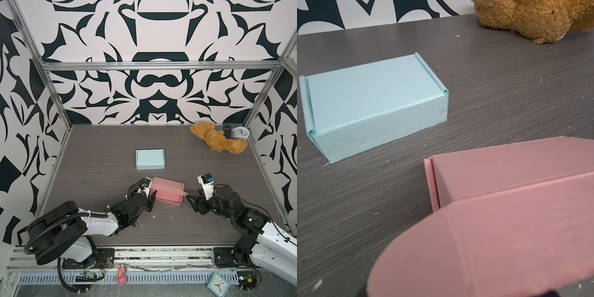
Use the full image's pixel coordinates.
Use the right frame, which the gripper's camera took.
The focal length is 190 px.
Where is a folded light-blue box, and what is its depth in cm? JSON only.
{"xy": [373, 106], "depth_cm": 21.0}
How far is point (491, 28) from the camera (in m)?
0.460
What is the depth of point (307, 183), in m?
0.196
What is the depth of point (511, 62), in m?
0.367
